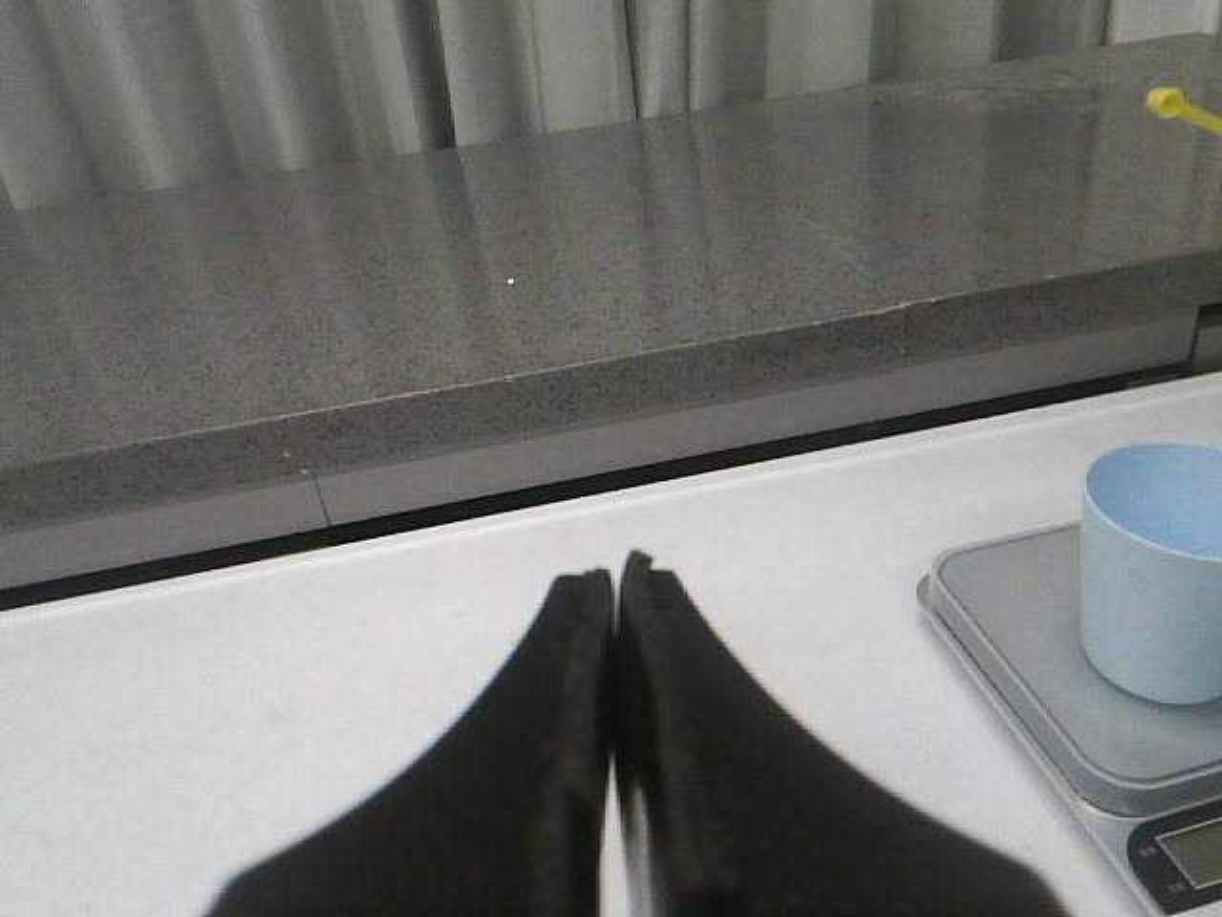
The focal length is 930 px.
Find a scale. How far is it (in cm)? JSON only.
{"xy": [1135, 765], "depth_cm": 34.9}
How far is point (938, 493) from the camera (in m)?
0.562
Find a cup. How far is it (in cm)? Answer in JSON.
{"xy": [1152, 497], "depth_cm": 37.8}
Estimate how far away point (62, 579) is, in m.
0.562
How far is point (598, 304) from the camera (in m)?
0.624
